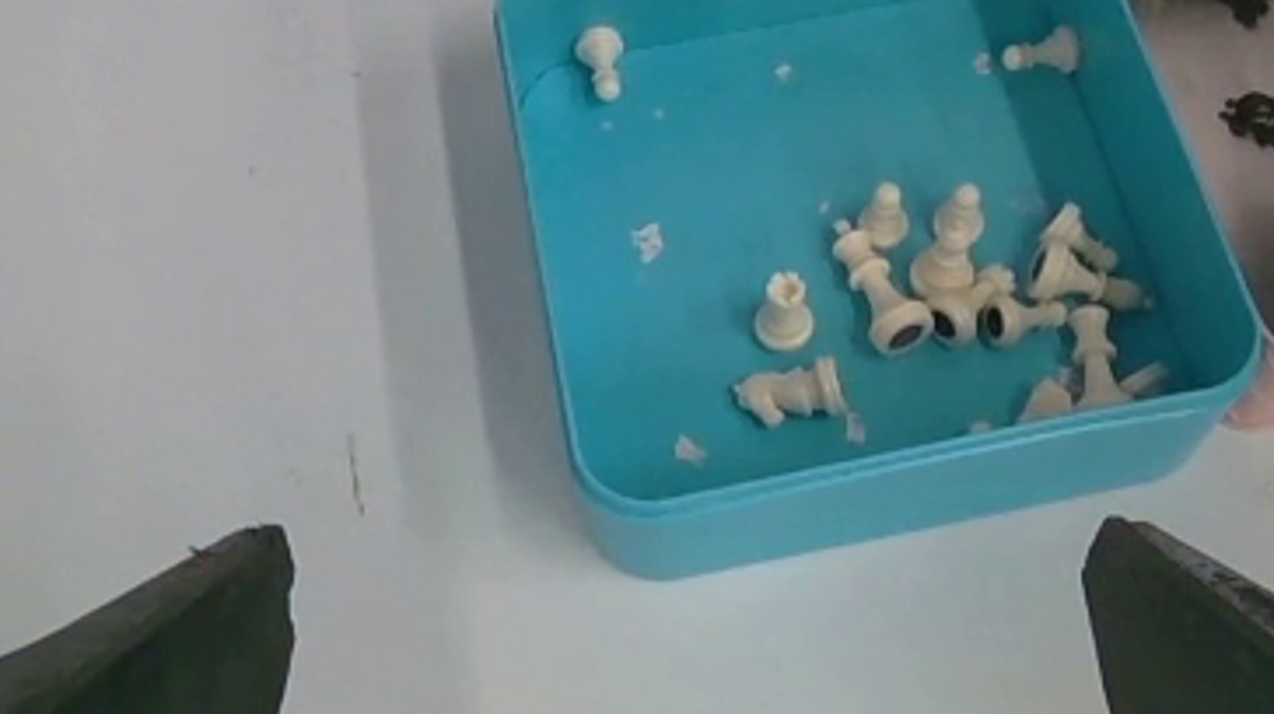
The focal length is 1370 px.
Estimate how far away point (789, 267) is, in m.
0.427
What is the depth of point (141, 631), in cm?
11.4
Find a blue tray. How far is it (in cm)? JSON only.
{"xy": [810, 47], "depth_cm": 46.3}
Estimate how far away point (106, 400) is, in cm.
41.9
